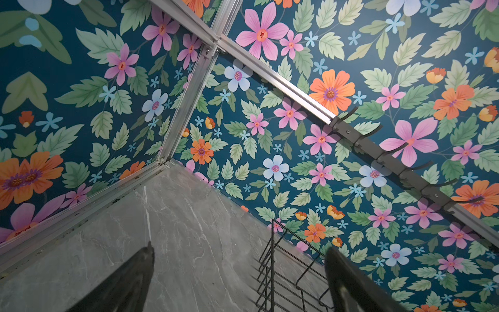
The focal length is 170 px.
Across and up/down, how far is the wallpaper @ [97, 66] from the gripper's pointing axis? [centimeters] The alignment correction needed for the wallpaper @ [97, 66] in the gripper's frame is 21.8 centimeters to the left and 8.5 centimeters up.
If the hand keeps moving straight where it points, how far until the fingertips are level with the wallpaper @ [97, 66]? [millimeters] Along the tool axis, the wallpaper @ [97, 66] sits beyond the tool tip by 246 millimeters.
